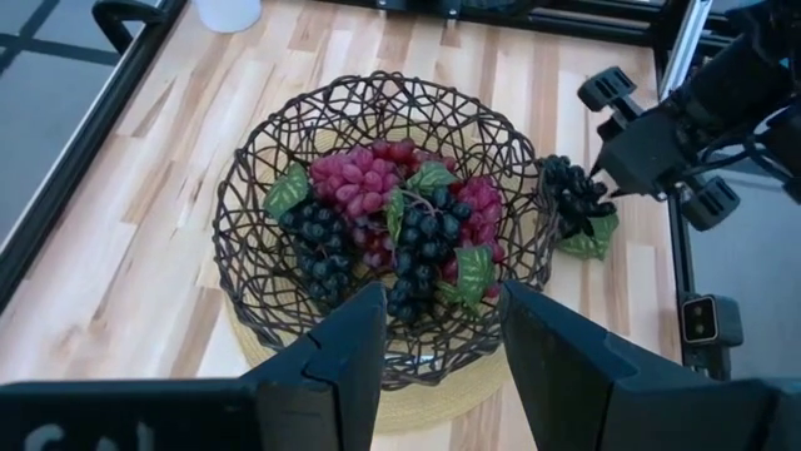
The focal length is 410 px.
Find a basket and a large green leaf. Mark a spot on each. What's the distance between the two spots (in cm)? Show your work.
Basket: pixel (384, 105), depth ≈ 45.4 cm
Large green leaf: pixel (585, 246), depth ≈ 45.8 cm
Difference in the image plane ≈ 27.6 cm
Depth difference = 45.8 - 45.4 = 0.4 cm
Distance = √(difference in the image plane² + depth difference²) = √(27.6² + 0.4²) = 27.6 cm
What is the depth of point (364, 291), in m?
0.099
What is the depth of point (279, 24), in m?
0.615
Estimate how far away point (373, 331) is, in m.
0.081
